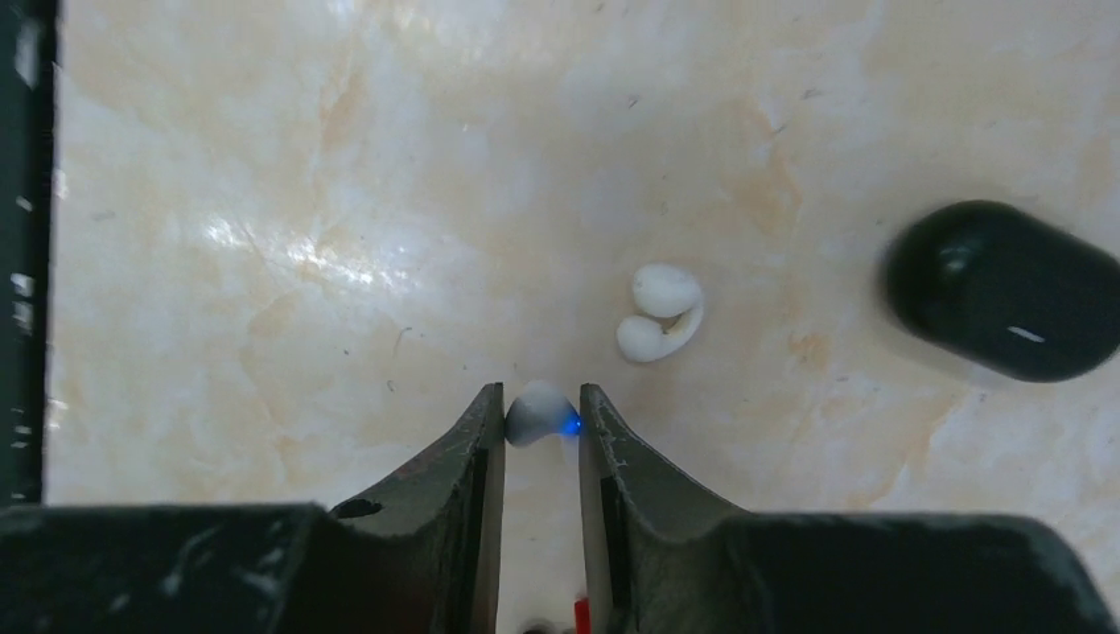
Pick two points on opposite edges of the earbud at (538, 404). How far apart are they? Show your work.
Actual size ≈ 1.6 cm
Edge pixels: (534, 381), (544, 436)
Size in pixels = √((544 - 534)² + (436 - 381)²) = 56 px
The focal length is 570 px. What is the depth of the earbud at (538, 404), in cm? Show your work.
Distance = focal length × actual size / size in pixels = 570 × 1.6 / 56 = 16.3 cm
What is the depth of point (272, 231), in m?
0.150
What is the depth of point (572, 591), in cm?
19.6
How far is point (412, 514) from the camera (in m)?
0.072
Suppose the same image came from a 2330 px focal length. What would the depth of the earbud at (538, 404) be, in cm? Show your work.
Distance = focal length × actual size / size in pixels = 2330 × 1.6 / 56 = 66.6 cm
